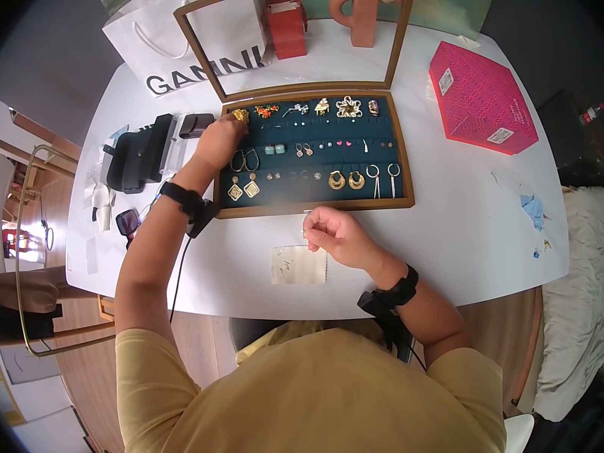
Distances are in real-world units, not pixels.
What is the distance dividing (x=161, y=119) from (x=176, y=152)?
11.3 centimetres

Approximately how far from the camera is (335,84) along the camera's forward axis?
1.313 feet

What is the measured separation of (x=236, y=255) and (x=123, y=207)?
336mm

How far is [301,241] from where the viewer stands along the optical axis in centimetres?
39.7

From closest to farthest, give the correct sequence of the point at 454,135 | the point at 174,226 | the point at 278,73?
the point at 174,226 → the point at 454,135 → the point at 278,73

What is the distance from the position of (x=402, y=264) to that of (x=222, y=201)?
1.050 feet

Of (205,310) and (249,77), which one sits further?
(249,77)

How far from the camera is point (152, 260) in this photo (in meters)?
0.262

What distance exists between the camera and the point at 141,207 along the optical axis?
1.465 ft

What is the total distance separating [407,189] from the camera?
36.4 centimetres

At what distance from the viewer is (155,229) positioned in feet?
0.879

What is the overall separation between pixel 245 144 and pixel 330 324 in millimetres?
393

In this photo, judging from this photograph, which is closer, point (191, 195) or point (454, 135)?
point (191, 195)

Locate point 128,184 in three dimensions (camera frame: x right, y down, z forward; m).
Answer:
(-0.417, -0.102, 0.435)

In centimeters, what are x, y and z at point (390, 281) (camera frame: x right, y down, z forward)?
(12.9, 7.9, 31.3)

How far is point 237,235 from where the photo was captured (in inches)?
16.35

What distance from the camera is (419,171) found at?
0.398m

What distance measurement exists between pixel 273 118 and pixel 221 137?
0.440 feet

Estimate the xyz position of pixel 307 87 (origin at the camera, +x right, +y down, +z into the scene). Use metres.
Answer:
(0.009, -0.277, 0.403)

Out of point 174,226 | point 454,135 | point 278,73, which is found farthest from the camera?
point 278,73

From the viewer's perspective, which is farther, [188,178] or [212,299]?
[212,299]

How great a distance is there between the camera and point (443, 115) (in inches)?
15.69

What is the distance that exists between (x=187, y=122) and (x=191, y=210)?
23.1 centimetres
